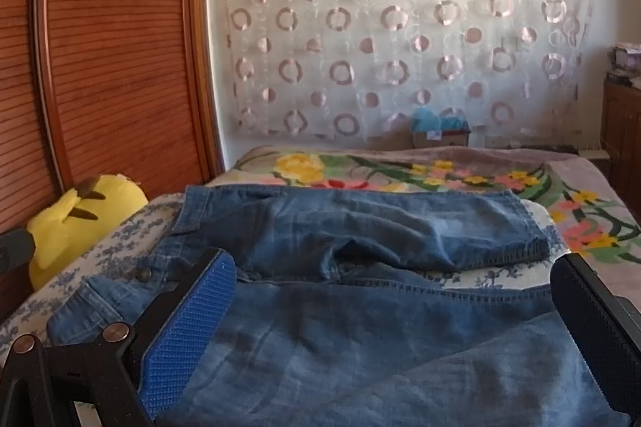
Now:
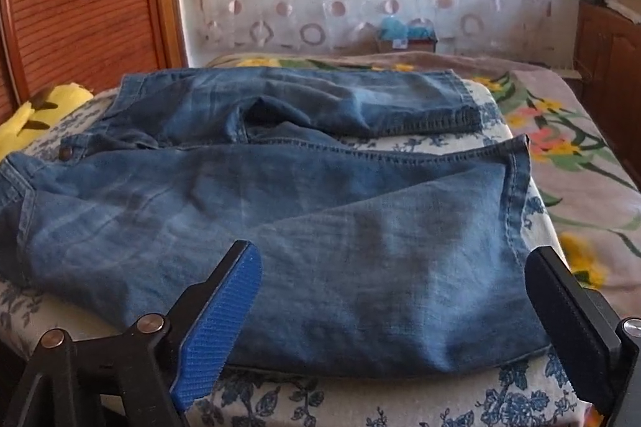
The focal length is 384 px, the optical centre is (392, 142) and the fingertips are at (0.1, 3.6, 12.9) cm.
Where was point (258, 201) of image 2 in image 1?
[368, 343]
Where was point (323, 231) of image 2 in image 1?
[449, 379]
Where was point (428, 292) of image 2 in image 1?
[541, 421]
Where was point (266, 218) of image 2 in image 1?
[381, 361]
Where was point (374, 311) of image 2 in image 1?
out of view
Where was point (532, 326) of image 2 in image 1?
out of view
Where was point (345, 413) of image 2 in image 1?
out of view
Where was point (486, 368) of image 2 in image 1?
out of view
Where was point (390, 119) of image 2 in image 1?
[472, 256]
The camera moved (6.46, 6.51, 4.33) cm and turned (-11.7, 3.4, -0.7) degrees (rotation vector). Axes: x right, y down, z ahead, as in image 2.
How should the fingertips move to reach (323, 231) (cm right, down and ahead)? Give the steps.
Same point in image 1: (449, 379)
Lens distortion: too large to triangulate
Estimated depth ≈ 21.9 cm
Right of the camera ≈ -4.0 cm
Down from the camera ≈ 5.3 cm
From the fingertips = (right, down, depth) - fingertips = (-4.0, 5.3, 21.9) - (0.1, 3.6, 12.9) = (-4.1, 1.7, 9.0) cm
If I closed now, would that point be between the fingertips? no
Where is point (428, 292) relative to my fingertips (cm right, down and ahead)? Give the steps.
Same point in image 1: (541, 421)
Lens distortion: too large to triangulate
Estimated depth ≈ 18.0 cm
Right of the camera ≈ 1.8 cm
Down from the camera ≈ 7.5 cm
From the fingertips = (right, down, depth) - fingertips = (1.8, 7.5, 18.0) - (0.1, 3.6, 12.9) = (1.7, 3.9, 5.1) cm
If I closed now, would that point be between the fingertips? no
